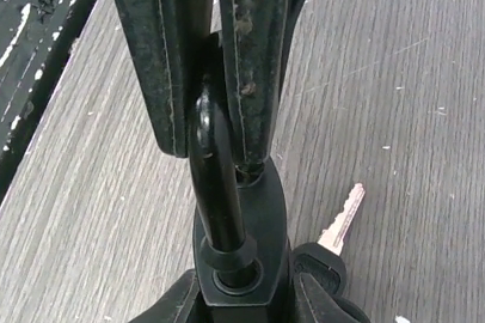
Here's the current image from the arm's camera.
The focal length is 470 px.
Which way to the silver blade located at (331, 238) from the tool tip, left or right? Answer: right
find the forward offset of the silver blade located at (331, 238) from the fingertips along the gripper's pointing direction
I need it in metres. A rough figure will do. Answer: 0.04 m
